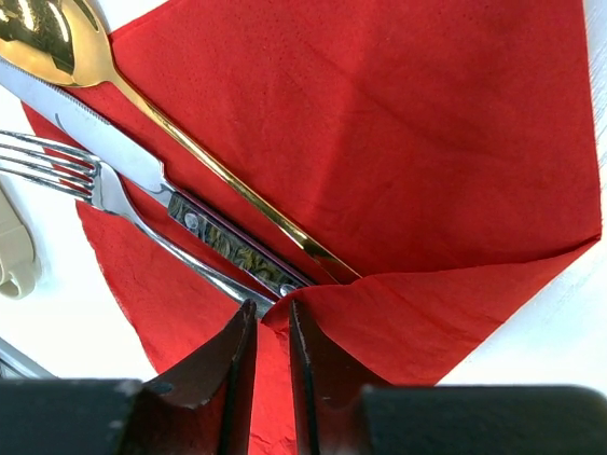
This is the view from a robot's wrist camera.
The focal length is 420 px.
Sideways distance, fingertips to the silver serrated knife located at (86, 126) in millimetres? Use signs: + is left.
74

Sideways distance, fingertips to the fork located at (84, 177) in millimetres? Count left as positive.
83

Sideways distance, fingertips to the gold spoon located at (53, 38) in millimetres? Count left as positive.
74

